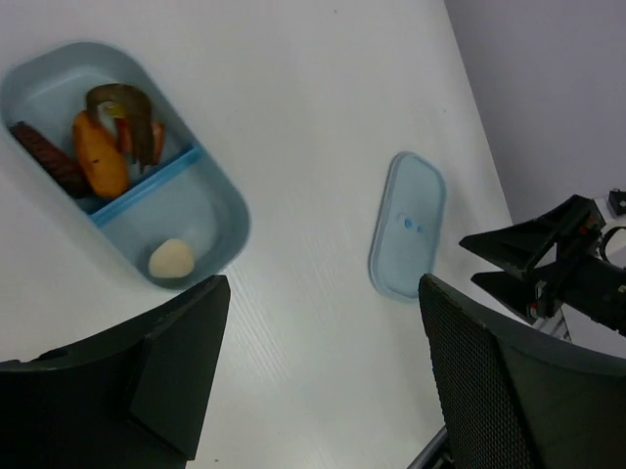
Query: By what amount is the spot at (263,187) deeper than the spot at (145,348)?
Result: Around 11.4 inches
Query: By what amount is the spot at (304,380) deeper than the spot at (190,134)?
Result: Around 3.4 inches
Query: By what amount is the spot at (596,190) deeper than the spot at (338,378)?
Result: Around 6.0 inches
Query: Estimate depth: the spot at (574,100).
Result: Around 20.9 inches
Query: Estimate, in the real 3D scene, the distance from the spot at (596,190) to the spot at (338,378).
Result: Around 18.6 inches
